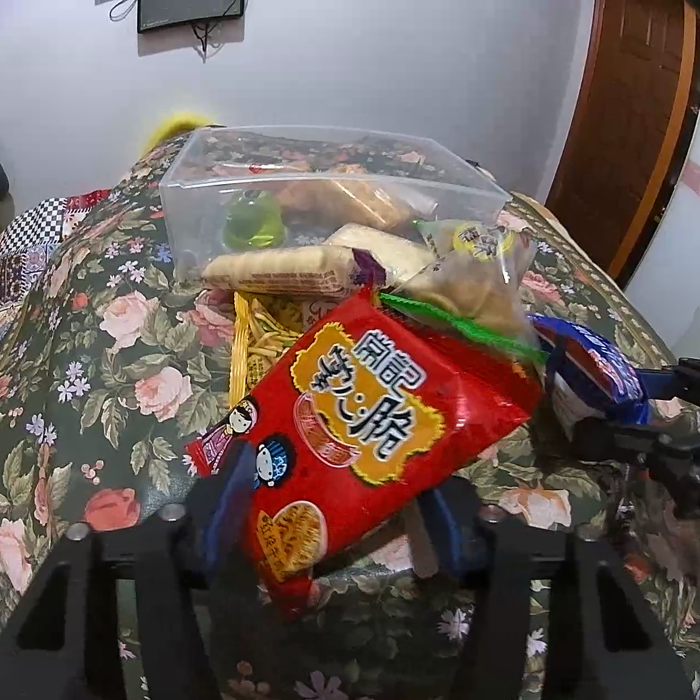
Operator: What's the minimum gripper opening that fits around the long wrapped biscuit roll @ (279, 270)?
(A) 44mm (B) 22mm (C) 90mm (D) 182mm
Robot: B
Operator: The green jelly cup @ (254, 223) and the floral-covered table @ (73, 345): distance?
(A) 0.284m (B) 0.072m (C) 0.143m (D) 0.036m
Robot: C
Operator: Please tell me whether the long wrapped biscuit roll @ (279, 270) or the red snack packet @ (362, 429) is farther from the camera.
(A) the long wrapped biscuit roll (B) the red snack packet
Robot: A
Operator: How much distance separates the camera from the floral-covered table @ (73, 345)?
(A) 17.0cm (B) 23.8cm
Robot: A
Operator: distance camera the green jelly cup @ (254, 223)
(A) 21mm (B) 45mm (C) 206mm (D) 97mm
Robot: C
